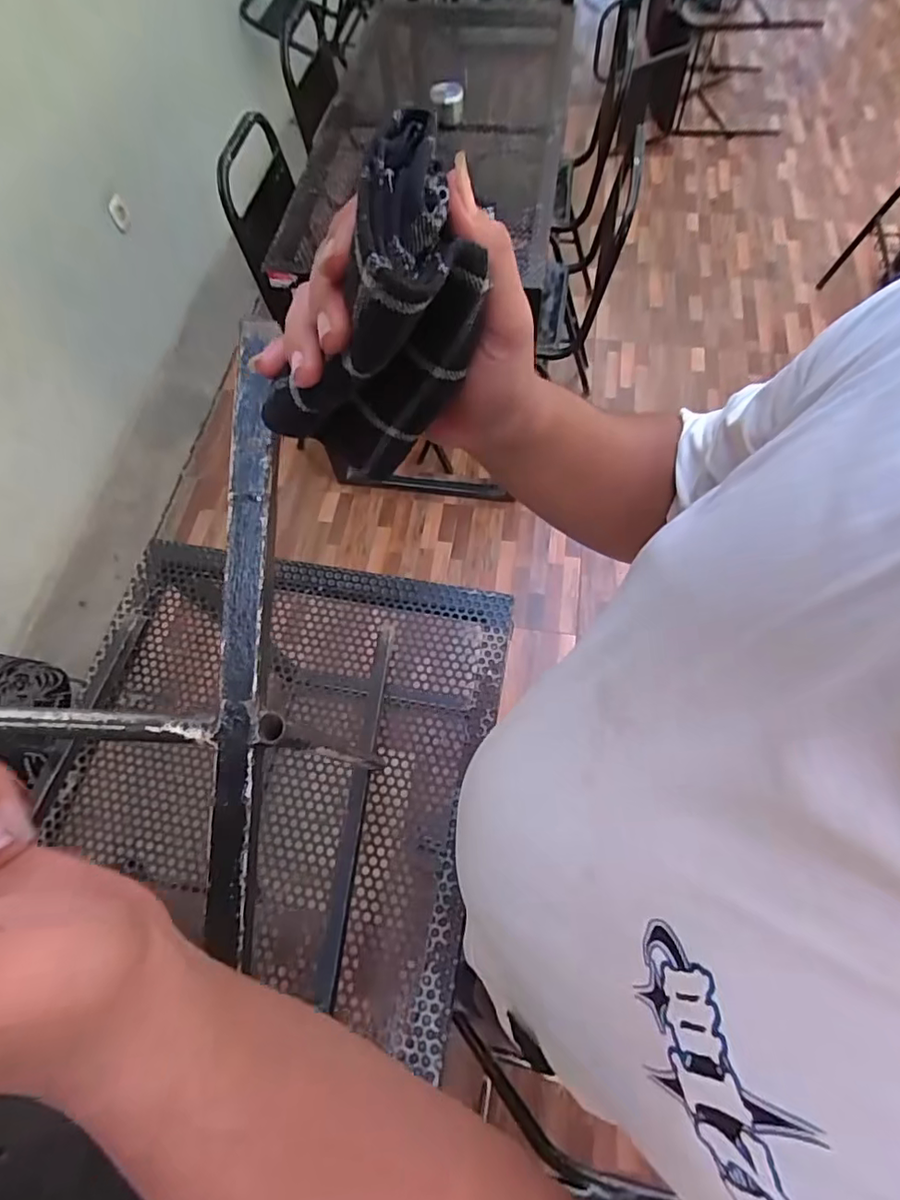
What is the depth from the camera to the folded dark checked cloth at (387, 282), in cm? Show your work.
Edge pixels: (431, 112), (296, 438)
Physical span across the line of sight ≈ 15.0 cm
Span in the image = √((431 - 296)² + (438 - 112)²) = 353 px
Focal length ≈ 550 px
Distance = focal length · physical span / span in the image = 550 · 15.0 / 353 = 23.4 cm
